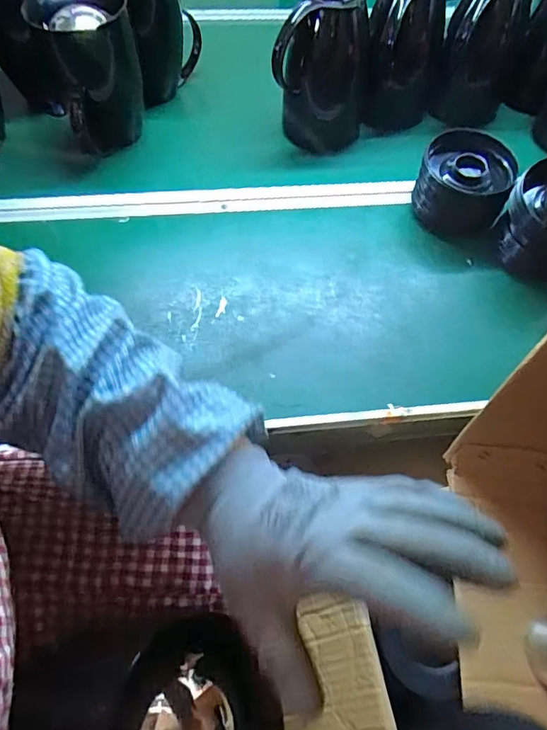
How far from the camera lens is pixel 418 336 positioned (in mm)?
603

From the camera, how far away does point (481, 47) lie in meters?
0.733

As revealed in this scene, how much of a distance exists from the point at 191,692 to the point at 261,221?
0.544 meters

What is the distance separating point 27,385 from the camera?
0.973 ft

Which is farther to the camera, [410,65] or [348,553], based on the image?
[410,65]

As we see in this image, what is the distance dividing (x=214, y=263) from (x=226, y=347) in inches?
5.09

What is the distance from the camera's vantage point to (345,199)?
71.2 centimetres

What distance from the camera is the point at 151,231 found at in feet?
2.215

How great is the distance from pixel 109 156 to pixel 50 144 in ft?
0.302

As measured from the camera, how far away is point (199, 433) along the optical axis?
284 mm

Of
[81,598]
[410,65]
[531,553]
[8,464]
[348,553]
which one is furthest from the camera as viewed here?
[410,65]

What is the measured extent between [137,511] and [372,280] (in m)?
0.448

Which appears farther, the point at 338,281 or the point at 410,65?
the point at 410,65

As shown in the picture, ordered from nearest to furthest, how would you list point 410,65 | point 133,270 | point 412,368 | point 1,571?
point 1,571
point 412,368
point 133,270
point 410,65

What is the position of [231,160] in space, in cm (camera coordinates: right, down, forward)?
(-6.9, -33.9, 79.4)

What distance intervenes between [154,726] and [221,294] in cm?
44.0

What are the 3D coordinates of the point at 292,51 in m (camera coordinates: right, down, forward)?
(0.027, -0.448, 0.676)

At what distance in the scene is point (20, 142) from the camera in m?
0.787

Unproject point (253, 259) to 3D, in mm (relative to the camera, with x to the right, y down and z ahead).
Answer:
(-26, -142, 646)

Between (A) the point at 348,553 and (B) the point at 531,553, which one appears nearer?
(A) the point at 348,553

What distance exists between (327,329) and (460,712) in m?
0.417

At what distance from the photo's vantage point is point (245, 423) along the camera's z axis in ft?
0.975

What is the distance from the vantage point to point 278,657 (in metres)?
0.244
